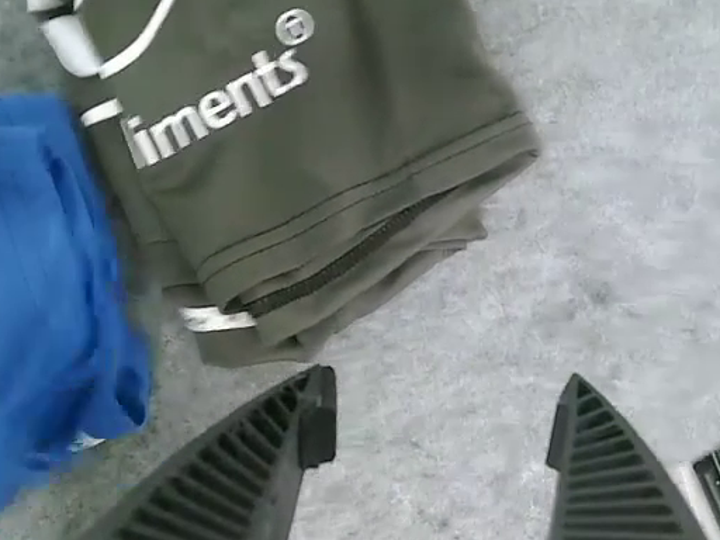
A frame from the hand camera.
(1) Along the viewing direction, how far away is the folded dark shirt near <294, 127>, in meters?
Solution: 0.252 meters, roughly.
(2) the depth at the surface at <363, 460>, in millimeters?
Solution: Looks like 283 millimeters.
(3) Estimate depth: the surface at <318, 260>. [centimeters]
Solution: 25.2 centimeters, roughly.
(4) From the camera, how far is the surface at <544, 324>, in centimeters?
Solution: 30.1 centimeters.
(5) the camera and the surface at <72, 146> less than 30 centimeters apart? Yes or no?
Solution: Yes.
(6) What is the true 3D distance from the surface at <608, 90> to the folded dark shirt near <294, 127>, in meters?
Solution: My estimate is 0.156 meters.
